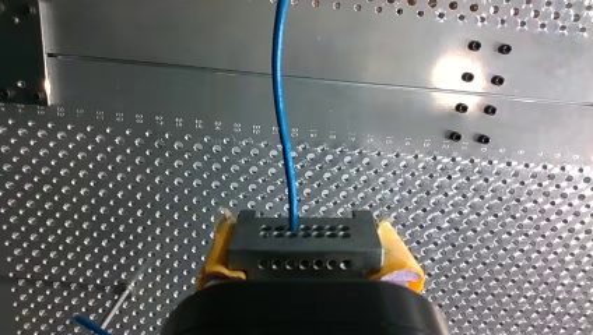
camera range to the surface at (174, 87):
42.4 cm
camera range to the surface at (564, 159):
44.9 cm
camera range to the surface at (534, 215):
47.0 cm
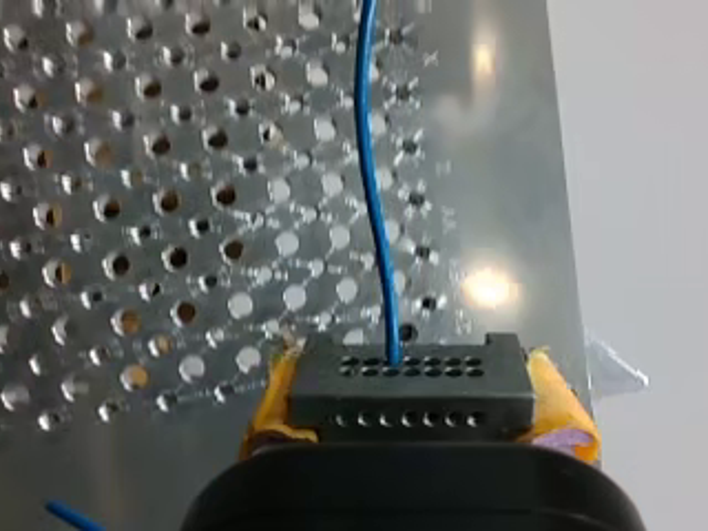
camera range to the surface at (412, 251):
25.4 cm
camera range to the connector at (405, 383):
10.9 cm
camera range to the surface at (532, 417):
10.6 cm
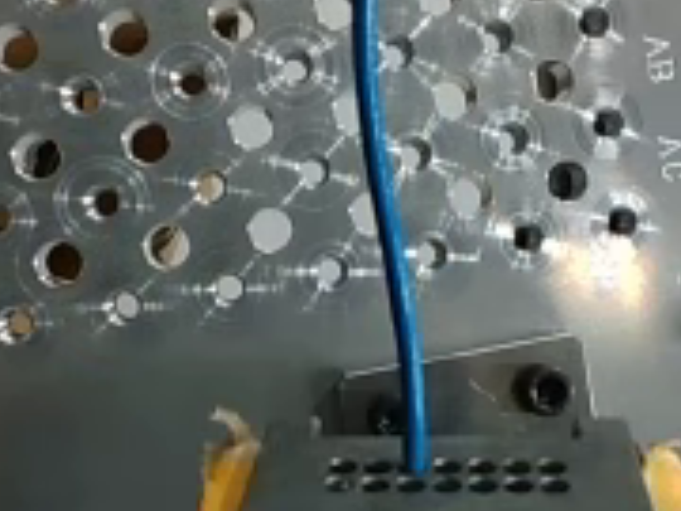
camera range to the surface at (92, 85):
22.1 cm
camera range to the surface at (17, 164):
21.9 cm
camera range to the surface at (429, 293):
22.5 cm
